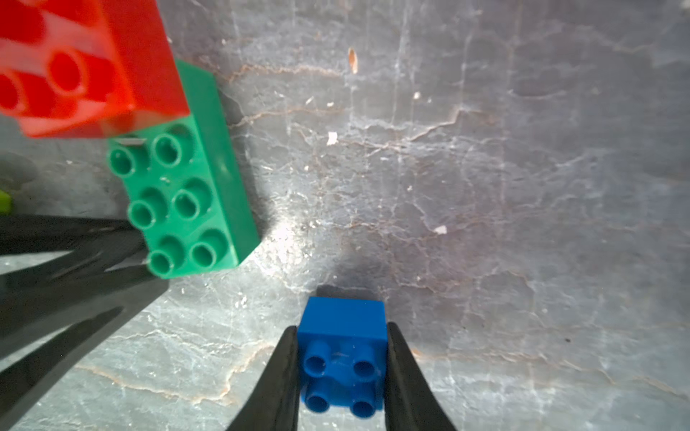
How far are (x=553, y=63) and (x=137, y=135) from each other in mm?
135

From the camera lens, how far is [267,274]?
0.347 ft

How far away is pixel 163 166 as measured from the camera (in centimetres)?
7.8

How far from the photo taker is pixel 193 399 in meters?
0.128

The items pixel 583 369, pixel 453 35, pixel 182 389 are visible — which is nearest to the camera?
pixel 453 35

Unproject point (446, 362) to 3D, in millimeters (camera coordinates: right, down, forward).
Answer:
(48, 64, 109)

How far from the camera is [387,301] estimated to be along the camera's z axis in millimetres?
104

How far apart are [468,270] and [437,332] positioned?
3.0cm

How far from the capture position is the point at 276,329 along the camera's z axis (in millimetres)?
112

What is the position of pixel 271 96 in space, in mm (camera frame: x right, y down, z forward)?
(-25, -39, 88)

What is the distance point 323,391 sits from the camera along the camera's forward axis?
0.275ft

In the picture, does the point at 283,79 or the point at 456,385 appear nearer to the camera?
the point at 283,79

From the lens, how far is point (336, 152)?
91mm

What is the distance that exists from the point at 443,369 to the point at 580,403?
61 mm

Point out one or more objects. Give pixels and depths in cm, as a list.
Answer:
- blue square brick [343, 372]: 8.5 cm
- green brick [187, 186]: 7.7 cm

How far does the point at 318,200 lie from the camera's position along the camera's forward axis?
0.096 meters

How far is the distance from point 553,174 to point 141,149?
0.458 feet

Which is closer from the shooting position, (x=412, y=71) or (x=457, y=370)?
(x=412, y=71)
